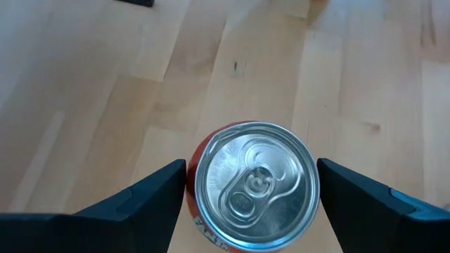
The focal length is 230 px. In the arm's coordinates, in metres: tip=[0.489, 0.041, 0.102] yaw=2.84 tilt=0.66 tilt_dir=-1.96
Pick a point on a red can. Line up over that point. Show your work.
Red can: pixel (254, 184)
Spot straight below the gripper: (248, 168)
Gap right in the image ≈ 0.000 m
Gap up in the image ≈ -0.008 m
Image right, in the arm's axes = (cos(yaw), sin(yaw)) = (cos(2.84), sin(2.84)) = (-0.955, 0.297)
Image up, in the arm's axes = (-sin(yaw), cos(yaw)) = (-0.297, -0.955)
Move = gap right × image right + gap up × image up = 0.000 × (-0.955, 0.297) + (-0.008) × (-0.297, -0.955) = (0.002, 0.008) m
Target = tip + move = (0.489, 0.041) + (0.002, 0.008) = (0.491, 0.049) m
Distance to move = √(0.002² + 0.008²) = 0.008 m
Lined up already (within 0.02 m)? 0.008 < 0.02, so yes
